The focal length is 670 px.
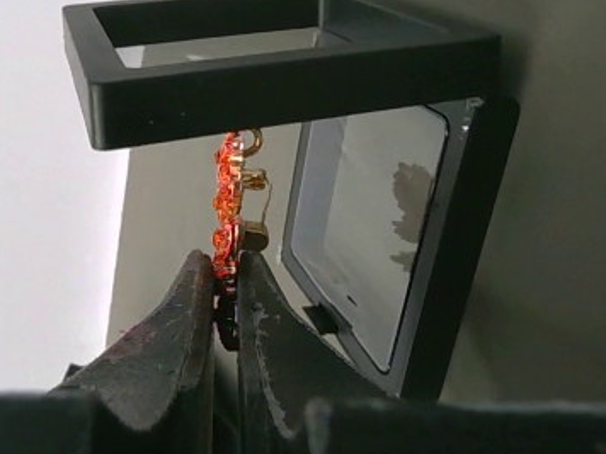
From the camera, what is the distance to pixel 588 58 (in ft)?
0.349

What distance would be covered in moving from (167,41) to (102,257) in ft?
1.524

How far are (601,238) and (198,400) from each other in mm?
68

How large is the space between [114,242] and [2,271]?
0.323 feet

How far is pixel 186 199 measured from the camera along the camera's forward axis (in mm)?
344

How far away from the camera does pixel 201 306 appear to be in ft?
0.356

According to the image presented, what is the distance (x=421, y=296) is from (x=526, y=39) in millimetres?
51

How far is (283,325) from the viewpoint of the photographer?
0.336ft

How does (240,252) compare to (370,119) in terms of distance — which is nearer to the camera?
(240,252)

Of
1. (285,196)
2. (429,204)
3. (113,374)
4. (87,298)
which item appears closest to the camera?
(113,374)

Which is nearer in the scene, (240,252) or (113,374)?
(113,374)

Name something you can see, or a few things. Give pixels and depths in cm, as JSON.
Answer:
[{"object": "brooch", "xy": [232, 184], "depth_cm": 13.0}, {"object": "open black case", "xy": [385, 218], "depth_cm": 15.7}]

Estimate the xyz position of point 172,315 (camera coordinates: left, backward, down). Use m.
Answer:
(0.021, -0.105, 0.014)

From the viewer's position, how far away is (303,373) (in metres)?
0.085

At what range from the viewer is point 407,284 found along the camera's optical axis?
0.487 feet

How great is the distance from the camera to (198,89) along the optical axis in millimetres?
97

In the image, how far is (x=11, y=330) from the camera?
0.608 metres

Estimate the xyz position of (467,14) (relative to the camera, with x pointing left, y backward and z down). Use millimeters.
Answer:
(-32, -132, -42)
